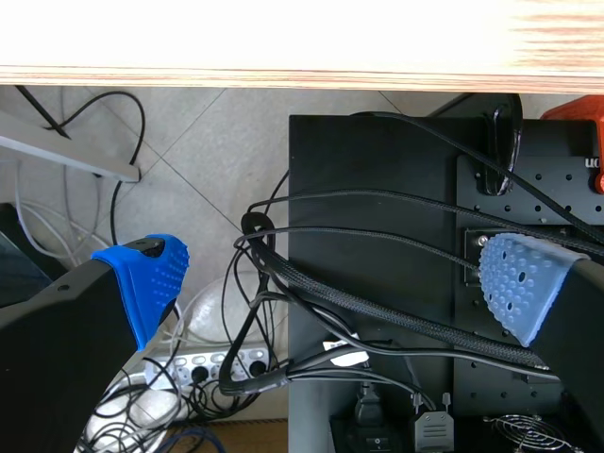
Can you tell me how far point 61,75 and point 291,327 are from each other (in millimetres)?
293

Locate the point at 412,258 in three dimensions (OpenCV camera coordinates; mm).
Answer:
(106, 24, 365)

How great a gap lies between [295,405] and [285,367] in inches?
1.87

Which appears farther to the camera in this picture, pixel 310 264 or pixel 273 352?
pixel 273 352

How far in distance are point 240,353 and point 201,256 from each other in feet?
0.798

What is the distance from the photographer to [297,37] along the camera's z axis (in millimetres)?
120

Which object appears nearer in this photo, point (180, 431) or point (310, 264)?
point (310, 264)

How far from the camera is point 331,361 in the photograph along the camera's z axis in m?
0.350

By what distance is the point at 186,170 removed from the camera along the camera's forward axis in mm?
864

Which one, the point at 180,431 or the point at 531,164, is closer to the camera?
the point at 531,164

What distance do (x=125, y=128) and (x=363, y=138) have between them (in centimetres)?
70.2

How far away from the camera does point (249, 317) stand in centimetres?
67.6

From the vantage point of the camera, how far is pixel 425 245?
9.90 inches

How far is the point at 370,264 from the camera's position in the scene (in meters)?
0.363

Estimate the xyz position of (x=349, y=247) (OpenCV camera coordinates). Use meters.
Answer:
(0.043, 0.013, 0.362)

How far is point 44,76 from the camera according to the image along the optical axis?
12.7 cm

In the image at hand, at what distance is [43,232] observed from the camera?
85.4cm

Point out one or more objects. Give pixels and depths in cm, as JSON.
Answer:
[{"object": "black cabinet", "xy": [377, 156], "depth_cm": 36.0}]
